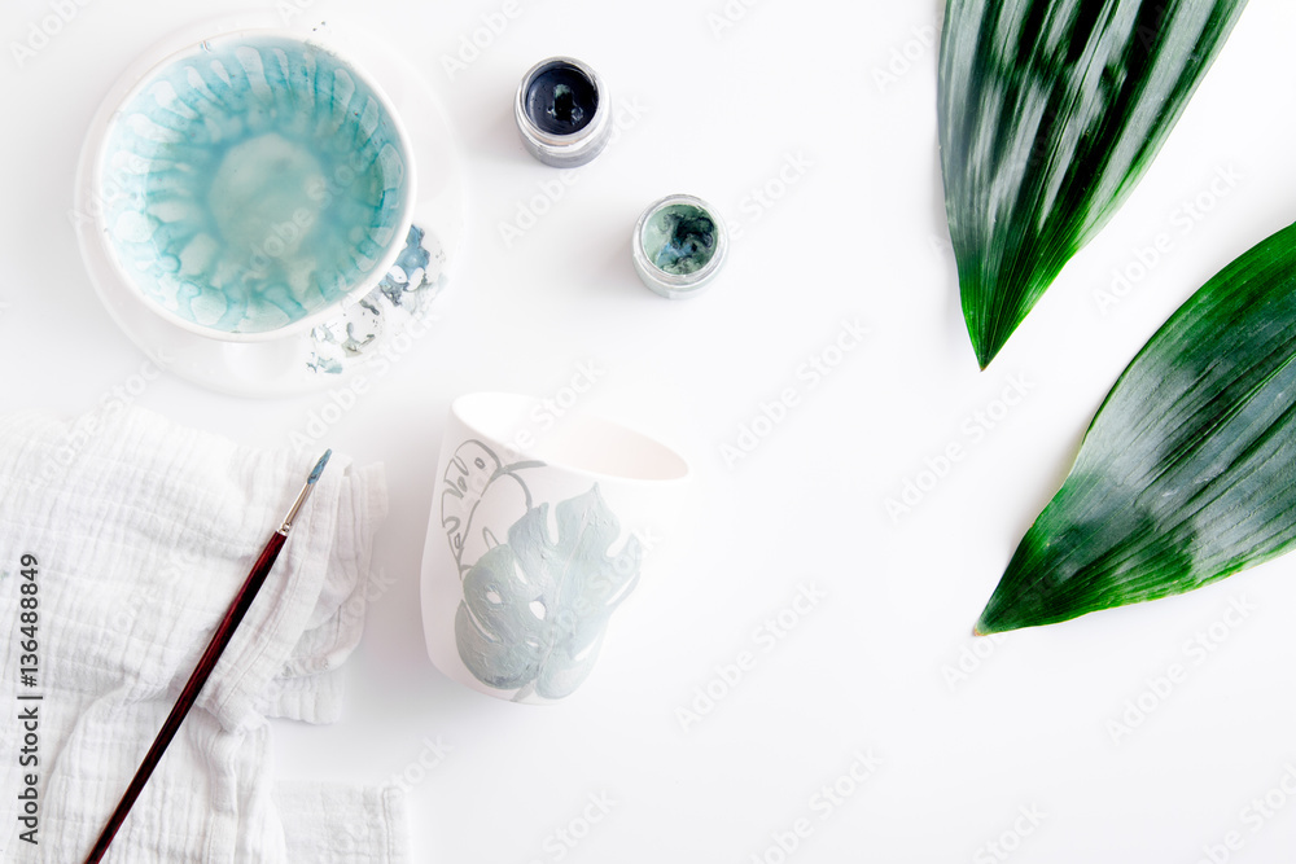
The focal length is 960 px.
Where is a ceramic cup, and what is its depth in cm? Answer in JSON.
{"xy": [253, 185], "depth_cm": 36.8}
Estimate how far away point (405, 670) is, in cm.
37.8
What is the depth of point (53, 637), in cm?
35.0
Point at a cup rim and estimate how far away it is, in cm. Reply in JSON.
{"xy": [349, 294], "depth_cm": 33.8}
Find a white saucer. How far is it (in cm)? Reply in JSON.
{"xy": [360, 316], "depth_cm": 37.3}
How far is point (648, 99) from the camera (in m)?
0.382
